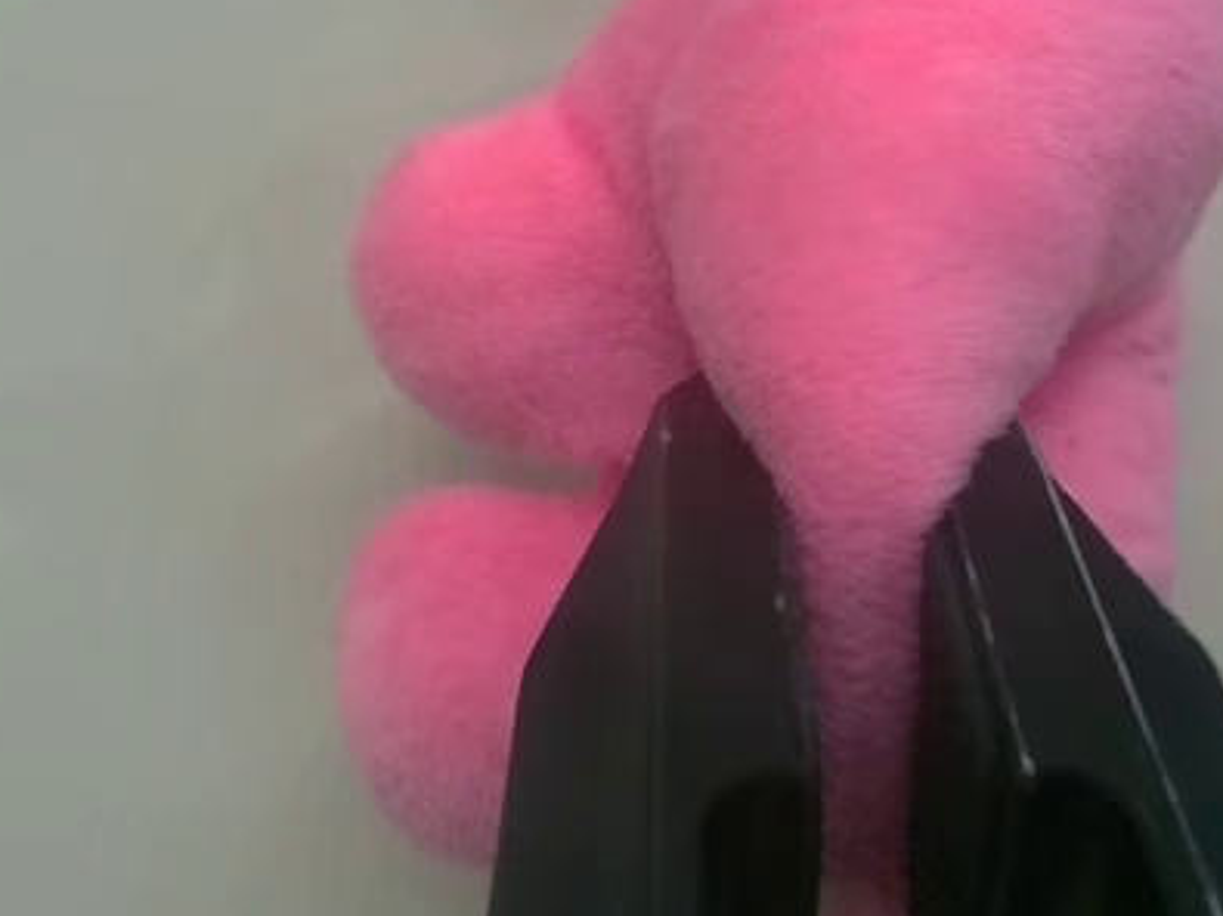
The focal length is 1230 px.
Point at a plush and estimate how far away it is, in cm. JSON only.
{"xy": [880, 165], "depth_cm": 7.2}
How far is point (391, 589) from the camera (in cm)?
9.7
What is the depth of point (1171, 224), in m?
0.084
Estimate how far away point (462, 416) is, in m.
0.103
